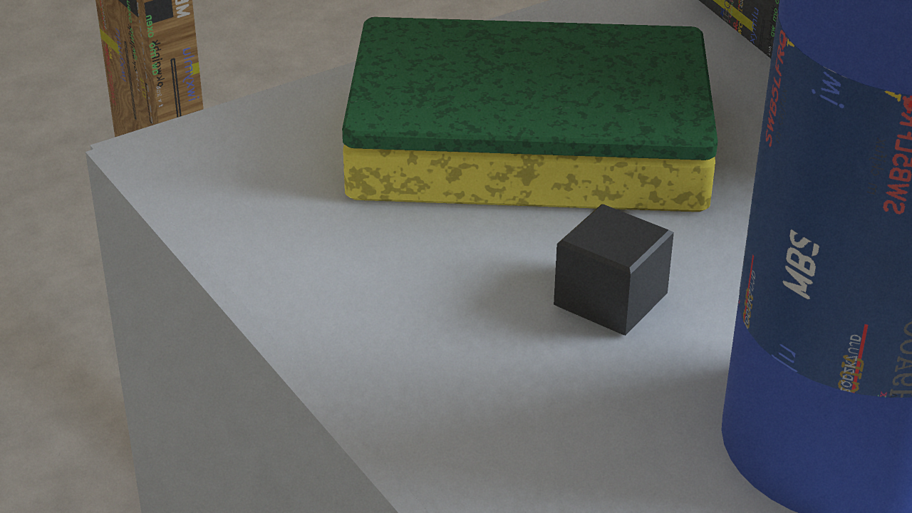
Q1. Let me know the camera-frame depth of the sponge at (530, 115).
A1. The estimated depth of the sponge at (530, 115) from the camera is 0.476 meters.

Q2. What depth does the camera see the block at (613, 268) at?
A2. The block at (613, 268) appears at a camera distance of 0.423 meters.

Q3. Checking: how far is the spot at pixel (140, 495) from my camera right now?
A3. The depth of the spot at pixel (140, 495) is 0.589 meters.

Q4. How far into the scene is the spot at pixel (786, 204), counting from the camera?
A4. The camera sees the spot at pixel (786, 204) at a depth of 0.344 meters.

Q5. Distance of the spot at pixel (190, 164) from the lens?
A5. The distance from the camera to the spot at pixel (190, 164) is 0.499 meters.

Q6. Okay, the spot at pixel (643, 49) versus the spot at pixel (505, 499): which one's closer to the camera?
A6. The nearer to the camera, of the spot at pixel (643, 49) and the spot at pixel (505, 499), is the spot at pixel (505, 499).

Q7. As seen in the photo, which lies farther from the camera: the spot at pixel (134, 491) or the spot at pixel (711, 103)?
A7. Between the spot at pixel (134, 491) and the spot at pixel (711, 103), the more distant from the lens is the spot at pixel (134, 491).

